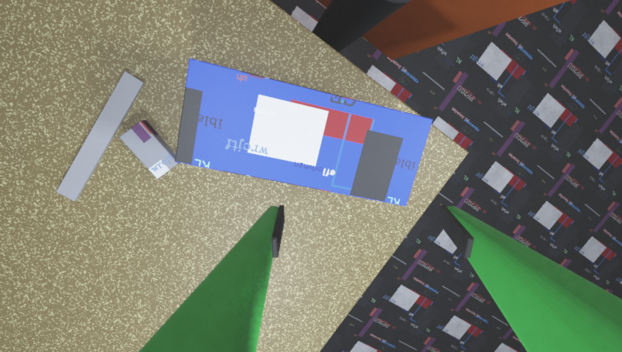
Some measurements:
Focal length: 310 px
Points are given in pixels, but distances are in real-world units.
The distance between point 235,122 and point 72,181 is 11 in.
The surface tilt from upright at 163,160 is 90 deg.
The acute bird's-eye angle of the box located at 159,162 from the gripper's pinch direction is 55 deg.
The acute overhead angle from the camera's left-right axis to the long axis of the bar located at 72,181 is 55 deg.
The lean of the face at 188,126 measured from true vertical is 90 deg.
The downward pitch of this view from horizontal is 74 deg.
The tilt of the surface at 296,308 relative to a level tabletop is 0 deg.
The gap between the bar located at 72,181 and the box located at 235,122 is 3 in.
